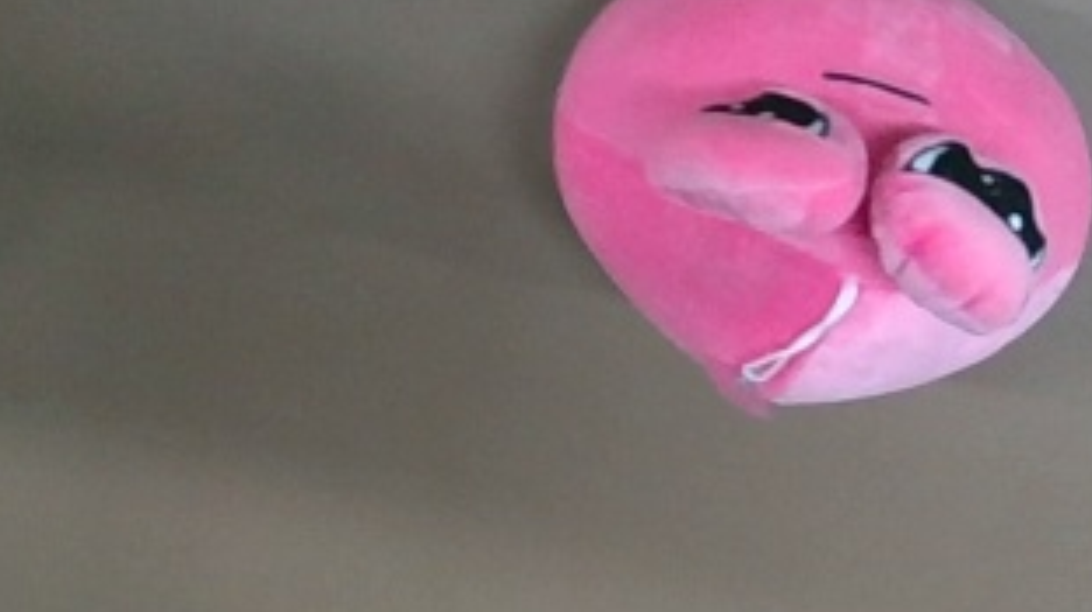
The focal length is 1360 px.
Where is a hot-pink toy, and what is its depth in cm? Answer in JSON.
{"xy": [824, 169], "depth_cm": 35.4}
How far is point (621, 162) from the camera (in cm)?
44.0
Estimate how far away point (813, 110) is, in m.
0.385
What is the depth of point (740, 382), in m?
0.454
